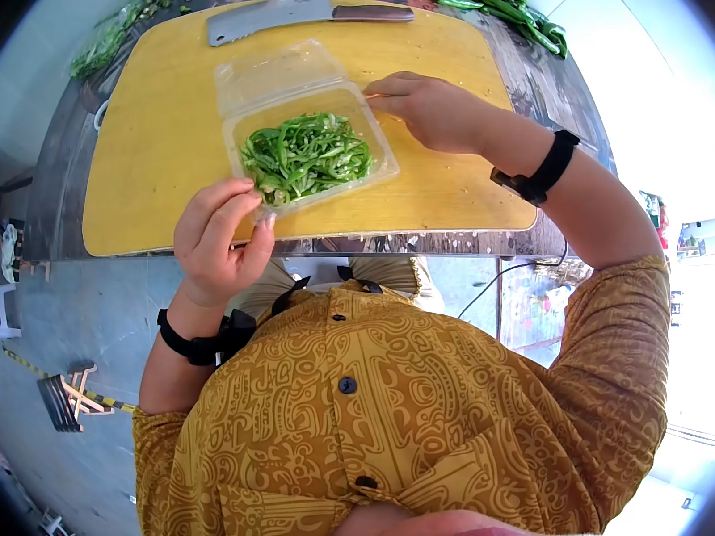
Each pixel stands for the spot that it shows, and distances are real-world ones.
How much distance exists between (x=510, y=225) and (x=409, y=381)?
24.0 centimetres

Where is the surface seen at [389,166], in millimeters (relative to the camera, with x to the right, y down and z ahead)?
(28, -89, 228)

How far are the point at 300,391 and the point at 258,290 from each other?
1.208 ft

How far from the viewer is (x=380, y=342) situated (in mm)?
203

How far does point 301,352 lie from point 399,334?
77 mm

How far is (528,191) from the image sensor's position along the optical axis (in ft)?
0.69

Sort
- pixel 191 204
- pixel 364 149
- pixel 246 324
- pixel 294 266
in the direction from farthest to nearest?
pixel 294 266 → pixel 246 324 → pixel 364 149 → pixel 191 204

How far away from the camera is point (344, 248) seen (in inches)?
10.88

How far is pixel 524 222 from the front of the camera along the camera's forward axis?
1.005 ft

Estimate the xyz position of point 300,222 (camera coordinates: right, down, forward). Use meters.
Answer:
(-0.055, -0.044, 0.258)

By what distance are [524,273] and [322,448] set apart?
4.442ft

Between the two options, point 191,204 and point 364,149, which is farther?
point 364,149

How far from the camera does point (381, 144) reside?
0.23 meters

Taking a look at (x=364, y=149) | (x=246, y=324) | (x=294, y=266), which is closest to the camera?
(x=364, y=149)

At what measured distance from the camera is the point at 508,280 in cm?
116.2

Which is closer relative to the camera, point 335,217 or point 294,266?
point 335,217

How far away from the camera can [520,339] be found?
1.21m

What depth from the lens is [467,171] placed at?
29.3 centimetres

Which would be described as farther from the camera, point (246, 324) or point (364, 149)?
point (246, 324)

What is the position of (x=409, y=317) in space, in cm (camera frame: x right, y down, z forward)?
(4.3, 4.1, 22.1)

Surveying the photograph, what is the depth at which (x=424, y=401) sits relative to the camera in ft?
0.54

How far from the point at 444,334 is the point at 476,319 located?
1.04 meters

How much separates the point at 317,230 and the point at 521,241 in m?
0.26
